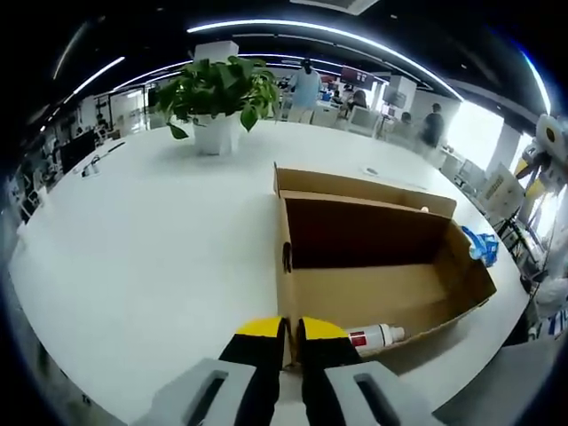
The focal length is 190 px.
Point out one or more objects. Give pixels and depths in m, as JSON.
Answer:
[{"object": "open cardboard box", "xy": [373, 266], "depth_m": 0.253}, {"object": "white table", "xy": [133, 240], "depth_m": 0.225}, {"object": "potted plant", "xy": [217, 93], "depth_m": 0.315}, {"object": "tabletop", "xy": [151, 231], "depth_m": 0.245}, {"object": "white bottle", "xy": [377, 336], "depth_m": 0.150}]

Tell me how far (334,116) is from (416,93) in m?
3.969

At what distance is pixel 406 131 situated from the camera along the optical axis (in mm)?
2394

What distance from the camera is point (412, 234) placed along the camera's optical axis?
24.3cm

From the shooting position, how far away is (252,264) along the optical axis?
23.5 cm

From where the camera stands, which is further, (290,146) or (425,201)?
(290,146)

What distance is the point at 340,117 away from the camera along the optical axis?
2.498 metres

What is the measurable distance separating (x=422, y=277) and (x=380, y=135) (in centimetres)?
349.7

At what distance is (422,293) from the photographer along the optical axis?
0.223m

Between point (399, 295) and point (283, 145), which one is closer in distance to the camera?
point (399, 295)

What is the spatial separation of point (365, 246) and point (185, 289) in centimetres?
24.0

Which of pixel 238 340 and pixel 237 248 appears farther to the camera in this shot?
pixel 237 248

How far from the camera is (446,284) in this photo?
0.230m

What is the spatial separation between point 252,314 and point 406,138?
345.8 cm

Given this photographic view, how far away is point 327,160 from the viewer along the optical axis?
0.538 meters

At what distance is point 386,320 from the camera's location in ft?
0.623

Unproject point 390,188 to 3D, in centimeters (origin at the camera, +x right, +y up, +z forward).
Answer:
(21.9, 9.4, 36.9)

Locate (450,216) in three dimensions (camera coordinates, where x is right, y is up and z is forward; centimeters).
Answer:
(27.7, 2.4, 24.1)
